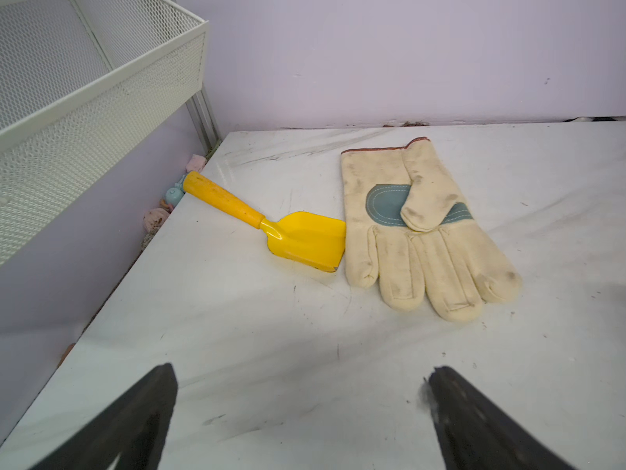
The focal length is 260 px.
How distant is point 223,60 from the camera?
1.405ft

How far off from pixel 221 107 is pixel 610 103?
598 mm

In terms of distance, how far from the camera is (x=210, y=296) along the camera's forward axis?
10.56 inches

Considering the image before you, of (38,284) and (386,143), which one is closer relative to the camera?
(38,284)

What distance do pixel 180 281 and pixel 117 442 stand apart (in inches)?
9.33

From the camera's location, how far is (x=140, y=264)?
308mm

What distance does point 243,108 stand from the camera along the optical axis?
1.574 feet

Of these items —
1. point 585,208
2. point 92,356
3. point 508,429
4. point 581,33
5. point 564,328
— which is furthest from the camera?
point 581,33

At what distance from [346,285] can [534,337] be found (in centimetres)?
15.2

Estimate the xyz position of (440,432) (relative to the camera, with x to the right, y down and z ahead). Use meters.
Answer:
(0.045, 0.065, 0.095)

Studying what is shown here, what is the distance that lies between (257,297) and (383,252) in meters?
0.132

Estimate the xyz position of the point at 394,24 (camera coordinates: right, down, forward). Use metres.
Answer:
(0.110, -0.268, 0.359)

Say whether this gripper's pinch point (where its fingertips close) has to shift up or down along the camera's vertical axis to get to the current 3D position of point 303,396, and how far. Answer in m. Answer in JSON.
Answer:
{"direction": "down", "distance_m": 0.065}

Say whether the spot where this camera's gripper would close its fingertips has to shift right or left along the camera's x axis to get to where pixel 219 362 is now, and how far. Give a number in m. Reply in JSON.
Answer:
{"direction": "left", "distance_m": 0.077}

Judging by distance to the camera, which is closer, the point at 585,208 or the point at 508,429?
the point at 508,429

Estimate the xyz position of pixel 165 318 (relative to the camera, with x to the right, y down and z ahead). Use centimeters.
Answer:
(-14.6, 7.7, 25.7)

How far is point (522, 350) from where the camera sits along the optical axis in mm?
207

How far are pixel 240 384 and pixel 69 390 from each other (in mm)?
151

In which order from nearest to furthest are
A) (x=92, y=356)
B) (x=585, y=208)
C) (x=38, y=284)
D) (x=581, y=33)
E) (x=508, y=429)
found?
(x=508, y=429) < (x=92, y=356) < (x=38, y=284) < (x=585, y=208) < (x=581, y=33)

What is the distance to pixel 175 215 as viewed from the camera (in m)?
0.361

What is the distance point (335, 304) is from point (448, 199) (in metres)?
0.166

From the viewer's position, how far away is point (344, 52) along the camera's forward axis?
15.41 inches

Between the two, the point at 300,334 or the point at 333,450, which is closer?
the point at 333,450

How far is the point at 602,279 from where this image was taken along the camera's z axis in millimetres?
237

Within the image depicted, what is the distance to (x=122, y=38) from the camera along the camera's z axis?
0.270 meters

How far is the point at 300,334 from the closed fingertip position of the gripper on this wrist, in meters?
0.141

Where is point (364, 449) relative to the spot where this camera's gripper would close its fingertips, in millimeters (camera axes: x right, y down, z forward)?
(36, 84, 82)
